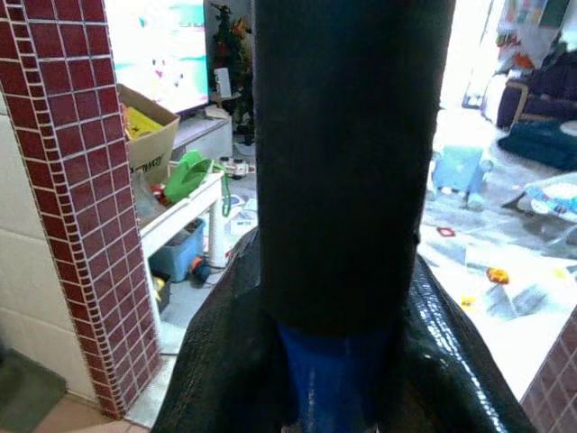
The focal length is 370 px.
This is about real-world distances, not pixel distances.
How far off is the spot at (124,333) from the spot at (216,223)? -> 53.2 centimeters
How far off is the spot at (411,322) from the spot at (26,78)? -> 63.7 centimeters
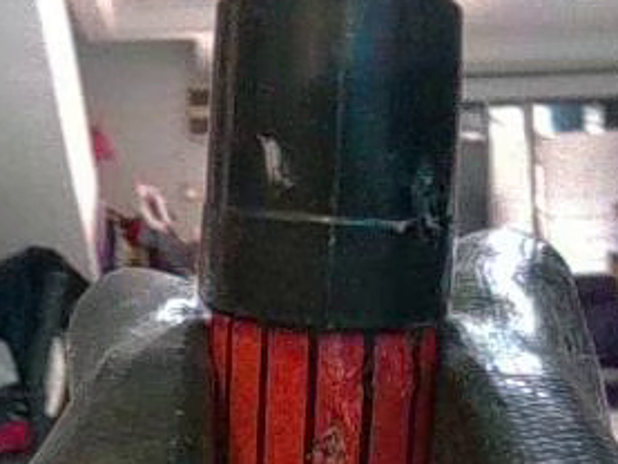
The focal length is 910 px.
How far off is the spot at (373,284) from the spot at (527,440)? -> 1.7 centimeters
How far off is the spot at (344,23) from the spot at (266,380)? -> 2.9 centimeters
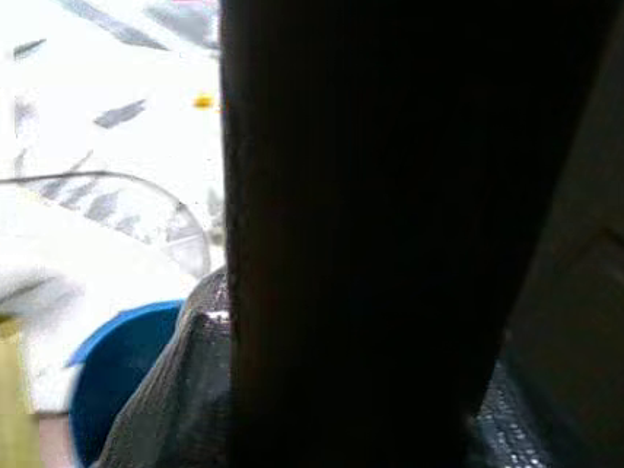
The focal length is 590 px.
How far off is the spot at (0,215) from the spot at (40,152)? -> 17.5 centimeters
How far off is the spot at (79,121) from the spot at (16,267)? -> 39.3 centimeters
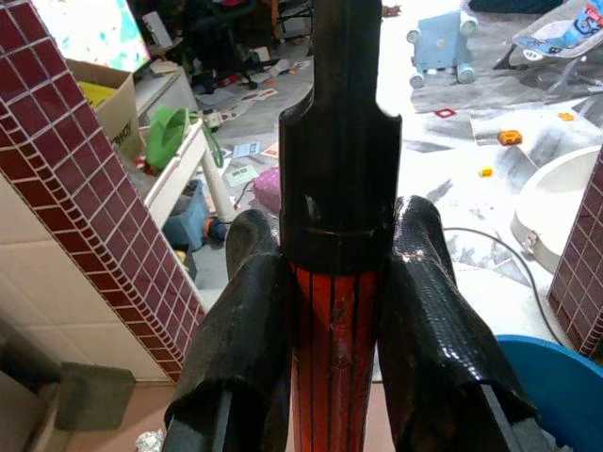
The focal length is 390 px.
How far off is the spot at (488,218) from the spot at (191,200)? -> 93.4 centimeters
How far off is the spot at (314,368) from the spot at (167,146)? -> 113.5 centimeters
